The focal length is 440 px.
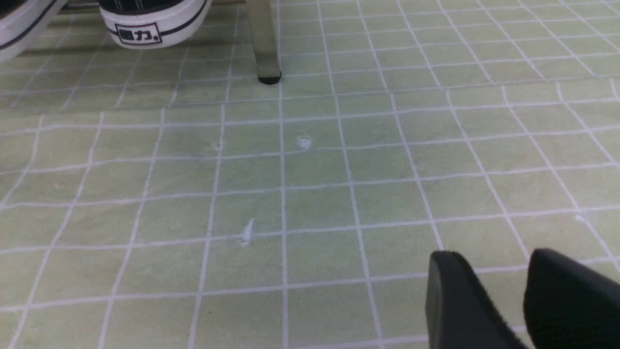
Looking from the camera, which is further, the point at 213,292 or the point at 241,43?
the point at 241,43

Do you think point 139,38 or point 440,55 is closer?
point 139,38

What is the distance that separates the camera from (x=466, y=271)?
102mm

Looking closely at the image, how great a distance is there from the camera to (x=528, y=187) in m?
0.311

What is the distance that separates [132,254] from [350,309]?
142 millimetres

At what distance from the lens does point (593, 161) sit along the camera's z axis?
0.328 meters

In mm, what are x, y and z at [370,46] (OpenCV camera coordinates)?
(65, -142, 471)

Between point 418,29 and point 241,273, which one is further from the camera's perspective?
point 418,29

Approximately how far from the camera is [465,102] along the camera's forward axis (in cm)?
38.9

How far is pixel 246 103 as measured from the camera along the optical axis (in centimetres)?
40.1

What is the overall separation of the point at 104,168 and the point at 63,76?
0.169m

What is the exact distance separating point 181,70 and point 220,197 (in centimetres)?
19.3

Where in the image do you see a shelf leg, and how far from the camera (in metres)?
(264, 44), 0.395 metres

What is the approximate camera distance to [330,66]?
0.443 meters

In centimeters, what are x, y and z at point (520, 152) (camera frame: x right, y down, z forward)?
(16.2, -2.0, 33.8)

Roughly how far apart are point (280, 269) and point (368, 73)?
24.0 centimetres

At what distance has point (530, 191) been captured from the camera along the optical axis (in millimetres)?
308

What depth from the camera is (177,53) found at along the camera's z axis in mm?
474
